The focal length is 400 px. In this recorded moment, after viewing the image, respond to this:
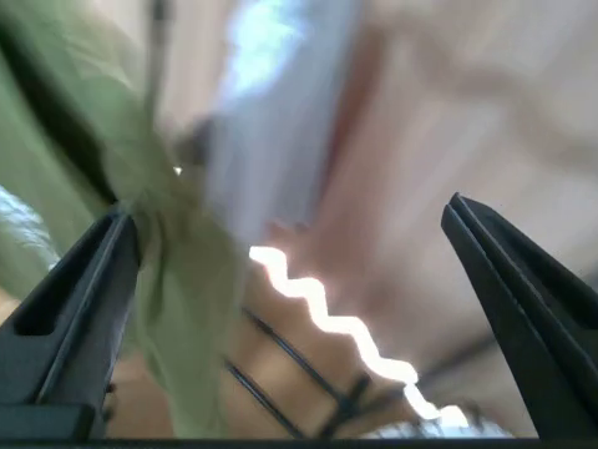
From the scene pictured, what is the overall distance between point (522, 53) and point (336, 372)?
0.929 metres

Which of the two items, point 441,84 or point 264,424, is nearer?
point 441,84

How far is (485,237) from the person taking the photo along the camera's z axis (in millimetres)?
118

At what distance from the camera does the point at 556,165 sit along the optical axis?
2.145ft

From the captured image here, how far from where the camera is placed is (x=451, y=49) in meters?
0.618

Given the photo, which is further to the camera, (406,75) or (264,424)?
(264,424)

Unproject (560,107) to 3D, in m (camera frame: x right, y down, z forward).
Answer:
(0.369, -0.166, 0.597)

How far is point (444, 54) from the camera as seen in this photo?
0.628 meters

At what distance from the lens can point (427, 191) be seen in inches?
32.16

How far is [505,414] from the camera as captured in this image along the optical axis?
33.11 inches

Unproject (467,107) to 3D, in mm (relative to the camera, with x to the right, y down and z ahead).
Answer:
(268, -186, 665)

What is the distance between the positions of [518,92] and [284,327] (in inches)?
33.87

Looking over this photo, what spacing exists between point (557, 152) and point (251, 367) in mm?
885

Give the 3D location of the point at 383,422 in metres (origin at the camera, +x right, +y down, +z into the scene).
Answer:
(0.212, 0.503, 1.041)

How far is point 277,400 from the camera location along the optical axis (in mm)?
1109

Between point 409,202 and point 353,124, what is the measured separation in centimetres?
20.3

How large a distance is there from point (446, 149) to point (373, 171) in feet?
0.545

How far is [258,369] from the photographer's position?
113.4cm

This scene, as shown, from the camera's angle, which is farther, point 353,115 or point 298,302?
point 298,302

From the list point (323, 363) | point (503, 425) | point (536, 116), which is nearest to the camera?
point (536, 116)

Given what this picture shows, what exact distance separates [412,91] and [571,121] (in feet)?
0.759

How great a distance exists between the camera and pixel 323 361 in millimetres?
1197

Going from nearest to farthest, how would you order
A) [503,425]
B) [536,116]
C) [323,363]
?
[536,116]
[503,425]
[323,363]
